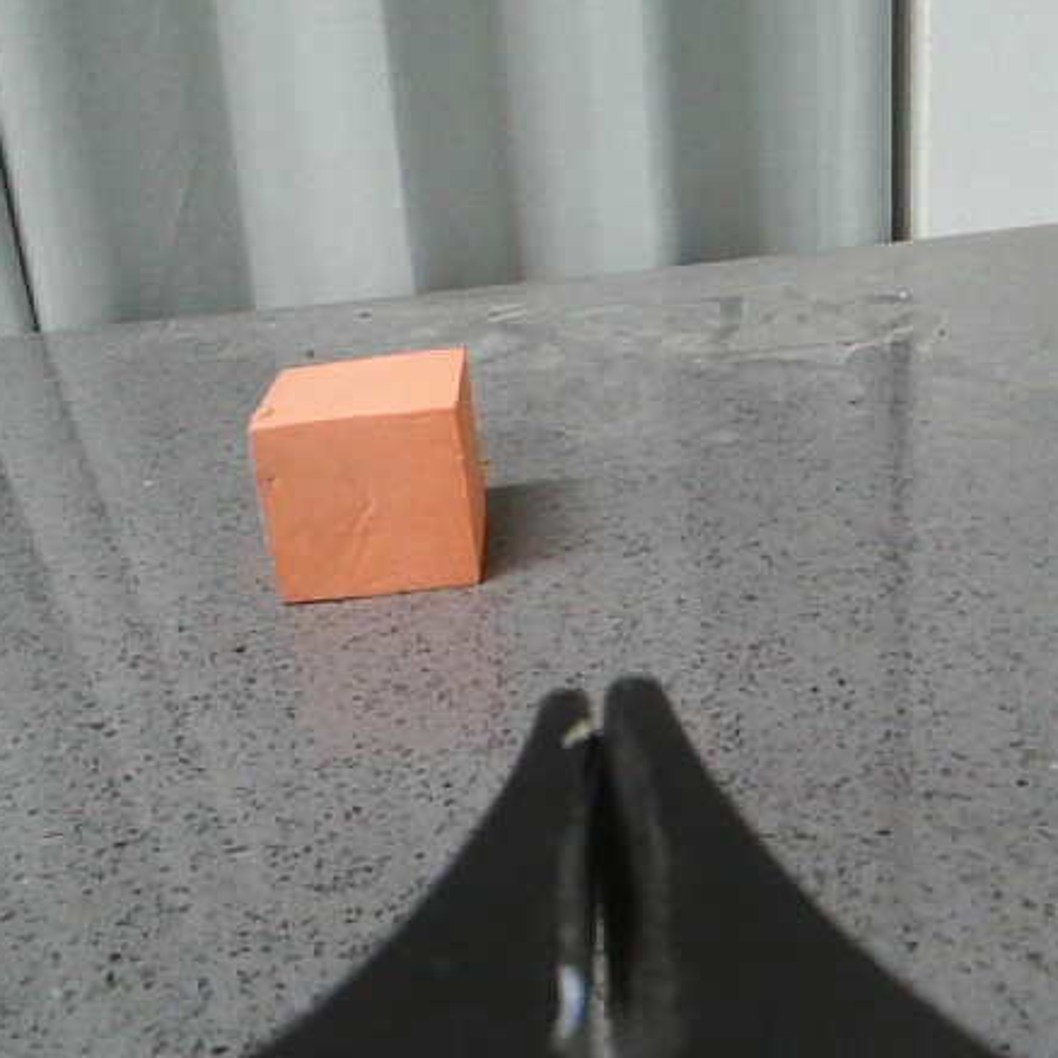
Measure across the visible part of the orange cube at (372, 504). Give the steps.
Actual size ≈ 7.7 cm
Endpoints: (354, 362), (384, 592)
Size in the image = √((384 − 354)² + (592 − 362)²) = 232 px
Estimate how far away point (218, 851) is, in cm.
26.3
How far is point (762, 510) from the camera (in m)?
0.402
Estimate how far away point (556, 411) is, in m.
0.514
